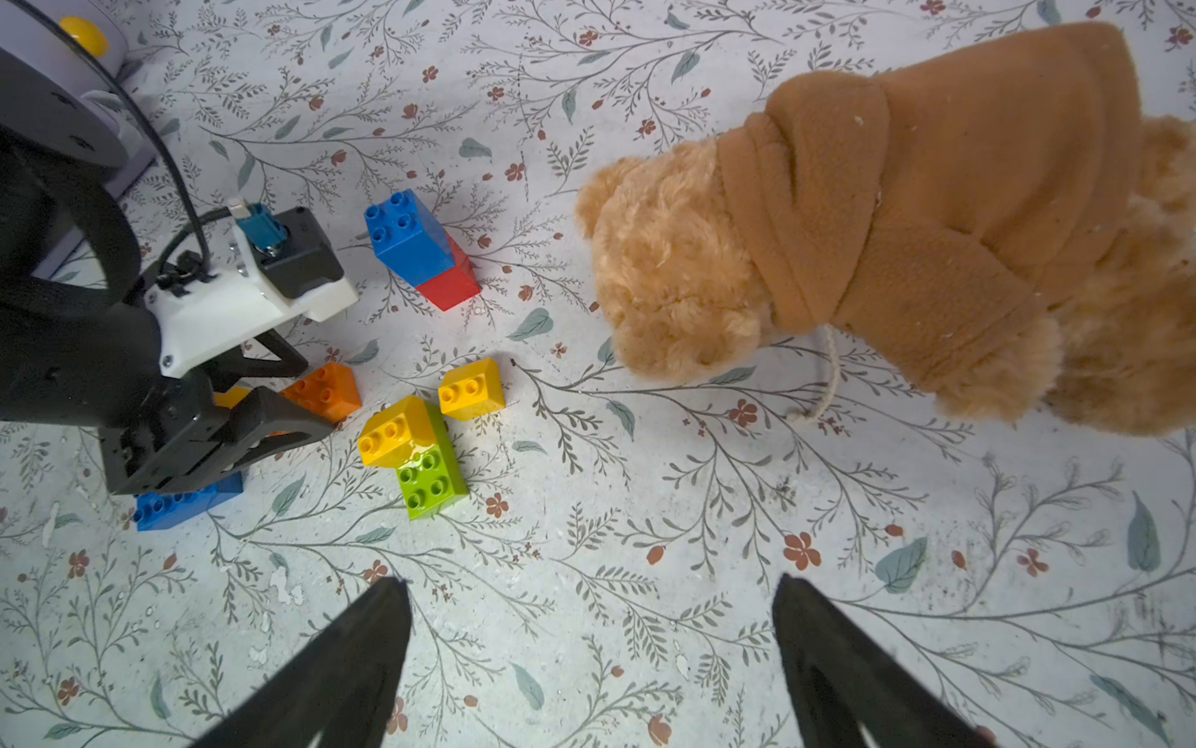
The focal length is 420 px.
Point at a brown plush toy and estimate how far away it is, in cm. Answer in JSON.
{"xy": [953, 206], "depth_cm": 16.1}
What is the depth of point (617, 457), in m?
0.26
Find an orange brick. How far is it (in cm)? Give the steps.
Location: (321, 393)
Opposite edges: (311, 374), (339, 420)
Apparent size = sqrt((339 - 311)^2 + (420 - 374)^2) = 54 px
Real size: about 3.6 cm
Distance from the camera = focal length * real size / apparent size = 420 * 3.6 / 54 = 28.0 cm
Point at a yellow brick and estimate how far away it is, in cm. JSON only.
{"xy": [396, 434], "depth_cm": 23.6}
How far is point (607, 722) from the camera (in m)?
0.23
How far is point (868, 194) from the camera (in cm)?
16.4
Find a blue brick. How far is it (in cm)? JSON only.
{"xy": [408, 237], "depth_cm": 23.9}
